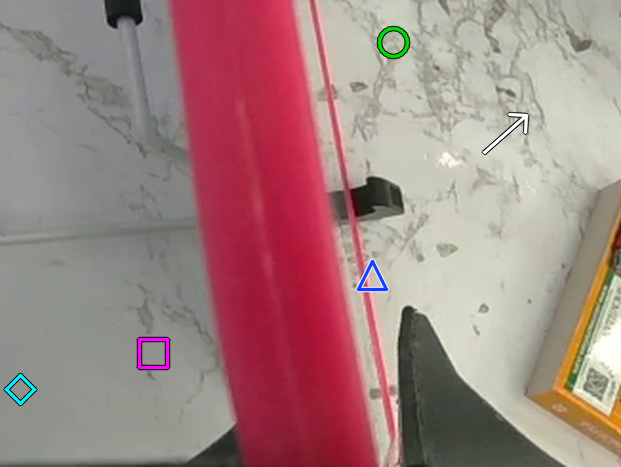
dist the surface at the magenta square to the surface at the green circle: 20 centimeters
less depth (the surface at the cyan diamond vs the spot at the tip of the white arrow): The surface at the cyan diamond
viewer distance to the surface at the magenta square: 30 centimeters
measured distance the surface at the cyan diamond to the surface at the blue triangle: 15 centimeters
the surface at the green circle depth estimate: 38 centimeters
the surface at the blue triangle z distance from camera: 34 centimeters
